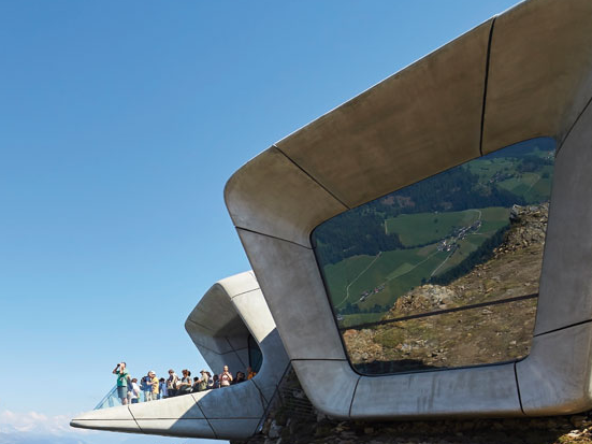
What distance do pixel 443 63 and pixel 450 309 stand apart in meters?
5.12

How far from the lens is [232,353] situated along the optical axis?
82.9 feet

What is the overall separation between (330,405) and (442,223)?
5.06 metres

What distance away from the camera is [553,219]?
962 cm

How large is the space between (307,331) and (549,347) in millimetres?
5486

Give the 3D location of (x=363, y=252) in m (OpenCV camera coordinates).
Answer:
(1.65, 0.74, 12.77)

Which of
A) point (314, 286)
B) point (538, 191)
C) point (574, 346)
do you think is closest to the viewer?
point (574, 346)

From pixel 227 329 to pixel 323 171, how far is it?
14.6 m

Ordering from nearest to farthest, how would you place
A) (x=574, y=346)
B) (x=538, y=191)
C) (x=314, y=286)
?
1. (x=574, y=346)
2. (x=538, y=191)
3. (x=314, y=286)

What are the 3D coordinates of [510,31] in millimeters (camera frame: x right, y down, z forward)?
(3664, -3245, 8963)

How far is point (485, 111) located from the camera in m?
10.3

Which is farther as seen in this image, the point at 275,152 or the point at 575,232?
the point at 275,152

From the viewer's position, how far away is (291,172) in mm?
12313

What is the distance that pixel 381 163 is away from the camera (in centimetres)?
1179

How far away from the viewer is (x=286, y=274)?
12960 millimetres

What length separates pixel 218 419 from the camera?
17549 mm

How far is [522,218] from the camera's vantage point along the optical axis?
10657 millimetres

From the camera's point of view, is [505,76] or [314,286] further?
[314,286]

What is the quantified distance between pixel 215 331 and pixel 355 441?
14.0 m

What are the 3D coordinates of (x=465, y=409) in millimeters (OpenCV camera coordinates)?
(3297, 3635, 10194)

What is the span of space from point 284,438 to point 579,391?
8256 millimetres

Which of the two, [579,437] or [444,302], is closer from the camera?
[579,437]

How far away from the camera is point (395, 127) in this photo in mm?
10897
